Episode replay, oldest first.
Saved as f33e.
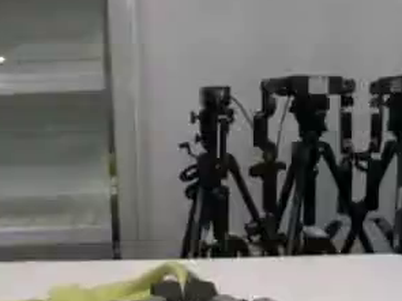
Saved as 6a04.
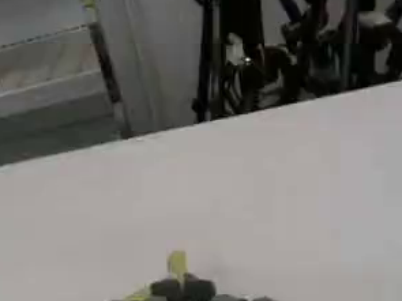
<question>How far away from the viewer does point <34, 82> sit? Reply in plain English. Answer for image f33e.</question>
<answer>105 cm.</answer>
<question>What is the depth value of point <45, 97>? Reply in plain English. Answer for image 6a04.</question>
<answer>That's 79 cm.</answer>
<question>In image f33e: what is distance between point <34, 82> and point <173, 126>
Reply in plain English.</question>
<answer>It's about 64 cm.</answer>
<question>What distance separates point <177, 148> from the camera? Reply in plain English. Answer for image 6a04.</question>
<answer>I'd say 36 cm.</answer>
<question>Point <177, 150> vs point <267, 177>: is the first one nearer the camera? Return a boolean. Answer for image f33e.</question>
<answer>False</answer>
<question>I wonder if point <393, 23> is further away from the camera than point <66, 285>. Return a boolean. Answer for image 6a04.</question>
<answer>True</answer>
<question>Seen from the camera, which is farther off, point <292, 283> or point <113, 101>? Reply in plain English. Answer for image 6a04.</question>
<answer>That's point <113, 101>.</answer>
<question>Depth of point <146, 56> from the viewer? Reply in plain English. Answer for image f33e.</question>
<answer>The camera is 160 cm from point <146, 56>.</answer>
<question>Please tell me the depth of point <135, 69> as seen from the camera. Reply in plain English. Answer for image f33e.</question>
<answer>The camera is 157 cm from point <135, 69>.</answer>
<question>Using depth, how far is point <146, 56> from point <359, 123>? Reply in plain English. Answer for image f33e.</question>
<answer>About 76 cm apart.</answer>
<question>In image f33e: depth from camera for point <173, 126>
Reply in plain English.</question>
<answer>It's about 161 cm away.</answer>
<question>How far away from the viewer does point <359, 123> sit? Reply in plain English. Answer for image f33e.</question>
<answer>It's about 156 cm away.</answer>
